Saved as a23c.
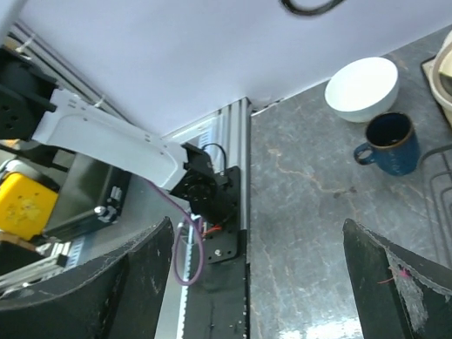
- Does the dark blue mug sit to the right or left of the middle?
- Right
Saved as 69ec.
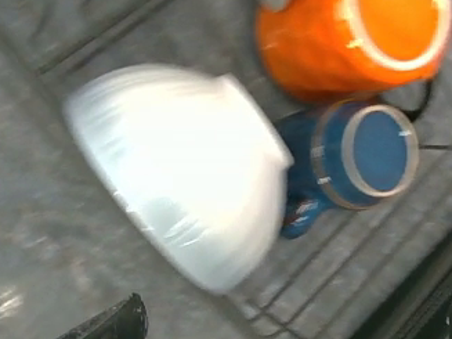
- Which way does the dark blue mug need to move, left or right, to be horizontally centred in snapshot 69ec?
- Left
